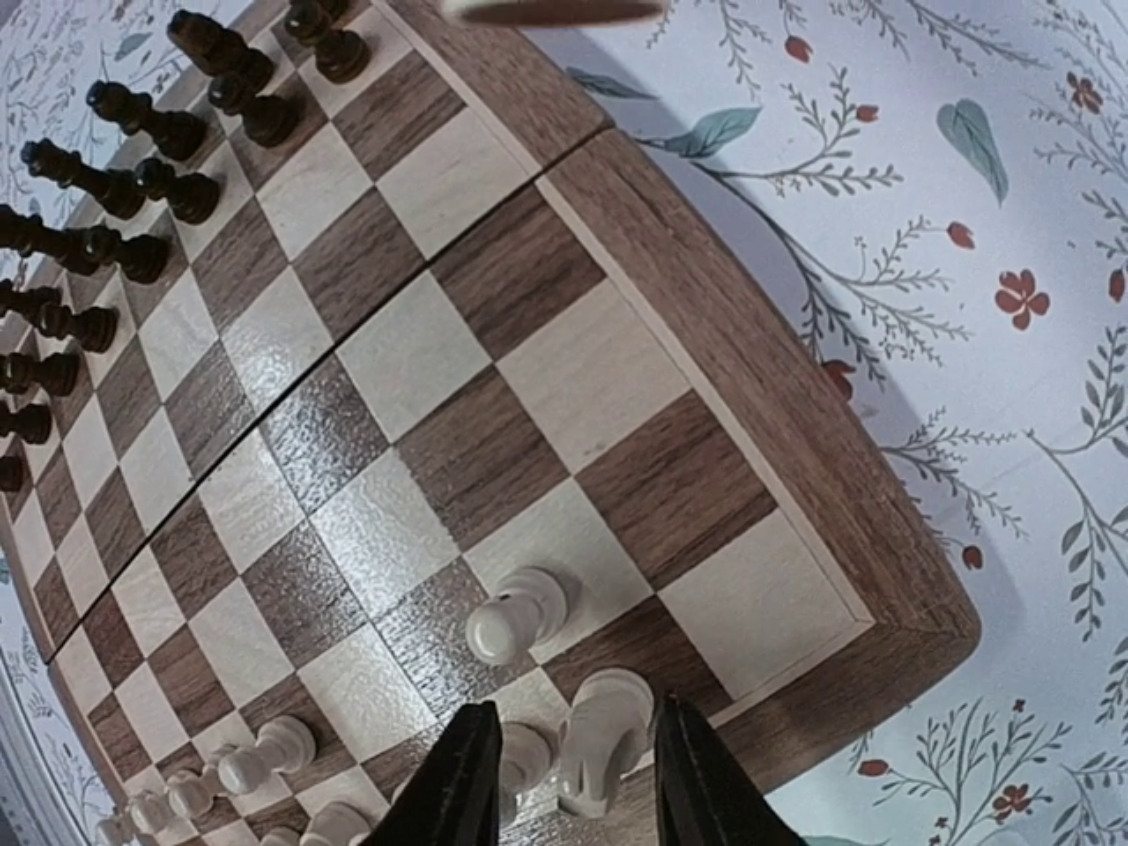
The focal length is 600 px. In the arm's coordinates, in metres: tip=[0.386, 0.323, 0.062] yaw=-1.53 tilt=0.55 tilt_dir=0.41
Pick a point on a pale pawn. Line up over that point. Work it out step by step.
Pale pawn: at (284, 748)
Where the gripper would land: (586, 702)
Error right in the image ≈ -0.081 m
Error up in the image ≈ -0.029 m
Image right, in the arm's axes = (cos(yaw), sin(yaw)) = (cos(-1.53), sin(-1.53)) = (0.041, -0.999)
Image up, in the arm's axes = (-sin(yaw), cos(yaw)) = (0.999, 0.041)
Move = error right × image right + error up × image up = -0.081 × (0.041, -0.999) + (-0.029) × (0.999, 0.041) = (-0.032, 0.080) m
Goal = tip + move = (0.386, 0.323) + (-0.032, 0.080) = (0.354, 0.403) m
Distance to move = √((-0.032)² + 0.080²) = 0.086 m
Already lined up (within 0.02 m)? 0.086 ≥ 0.02, so no
